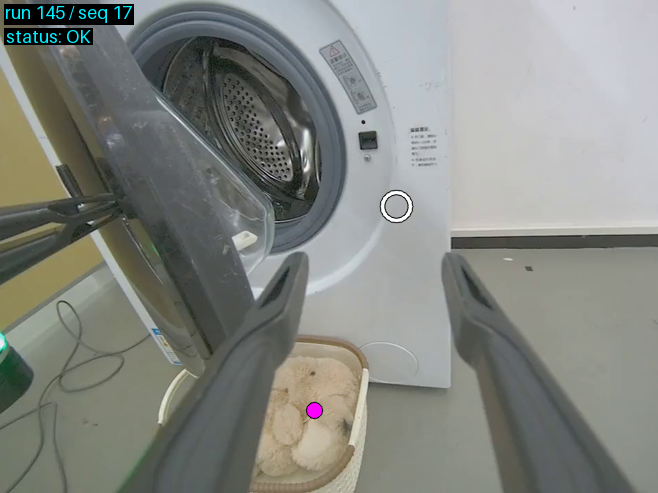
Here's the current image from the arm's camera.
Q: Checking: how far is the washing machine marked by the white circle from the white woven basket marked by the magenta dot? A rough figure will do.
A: approx 32cm
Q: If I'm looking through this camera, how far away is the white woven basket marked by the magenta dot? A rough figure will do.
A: Estimated at 49cm.
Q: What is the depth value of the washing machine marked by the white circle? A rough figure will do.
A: Approximately 43cm.
